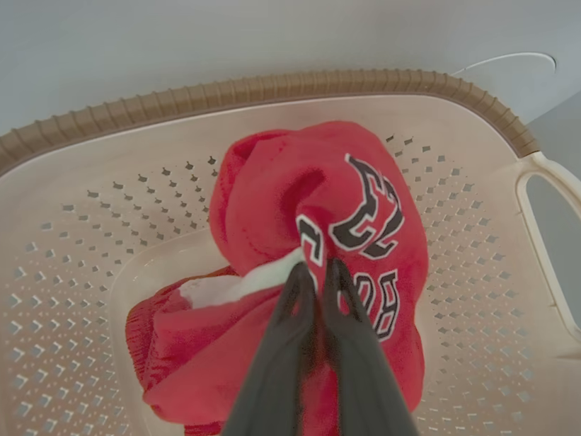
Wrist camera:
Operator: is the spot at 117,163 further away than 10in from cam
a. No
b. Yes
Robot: a.
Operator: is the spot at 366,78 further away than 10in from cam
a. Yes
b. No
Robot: b.
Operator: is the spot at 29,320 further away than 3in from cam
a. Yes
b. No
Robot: a.
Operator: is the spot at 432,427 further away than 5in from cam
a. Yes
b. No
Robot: a.
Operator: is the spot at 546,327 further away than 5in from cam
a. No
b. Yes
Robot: b.
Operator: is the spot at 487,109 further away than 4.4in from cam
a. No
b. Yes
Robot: b.
